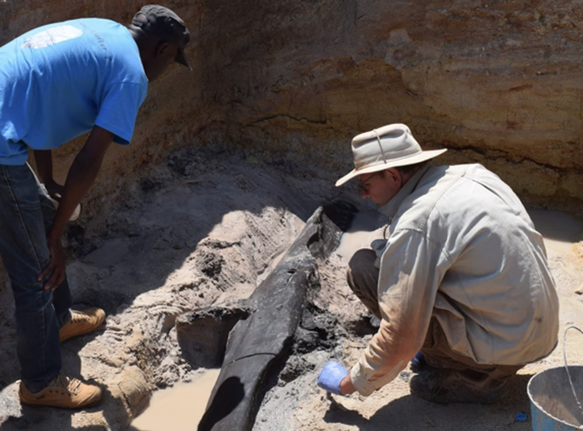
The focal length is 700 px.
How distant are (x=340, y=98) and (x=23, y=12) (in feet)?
9.19

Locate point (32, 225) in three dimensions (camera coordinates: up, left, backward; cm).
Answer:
(-4, 111, -299)

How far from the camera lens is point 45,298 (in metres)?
3.13

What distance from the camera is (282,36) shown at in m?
6.07

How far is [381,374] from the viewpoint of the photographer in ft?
9.27

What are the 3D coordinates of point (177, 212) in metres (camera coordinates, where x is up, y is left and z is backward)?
(0.02, 0.84, -5.11)

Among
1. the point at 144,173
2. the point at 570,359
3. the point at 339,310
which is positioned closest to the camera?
the point at 570,359

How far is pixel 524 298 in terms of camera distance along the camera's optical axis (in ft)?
9.17

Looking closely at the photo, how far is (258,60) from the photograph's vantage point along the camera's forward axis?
6.18m

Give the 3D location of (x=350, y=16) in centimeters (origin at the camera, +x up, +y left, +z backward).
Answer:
(167, -50, -586)

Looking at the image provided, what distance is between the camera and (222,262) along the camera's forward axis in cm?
466

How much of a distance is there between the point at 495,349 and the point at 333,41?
3720 mm

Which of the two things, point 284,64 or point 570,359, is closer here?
point 570,359

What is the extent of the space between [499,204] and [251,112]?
381cm

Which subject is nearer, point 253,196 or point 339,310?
point 339,310

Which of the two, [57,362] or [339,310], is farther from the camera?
[339,310]

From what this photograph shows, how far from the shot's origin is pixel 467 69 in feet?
18.4

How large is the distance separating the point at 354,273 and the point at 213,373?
1264 mm

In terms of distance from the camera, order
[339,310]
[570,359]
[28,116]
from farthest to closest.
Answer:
[339,310]
[570,359]
[28,116]

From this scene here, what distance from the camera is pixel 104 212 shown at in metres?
4.96

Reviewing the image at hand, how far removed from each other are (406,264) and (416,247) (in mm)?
74

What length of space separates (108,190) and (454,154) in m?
2.87

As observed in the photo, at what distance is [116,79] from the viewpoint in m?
2.85
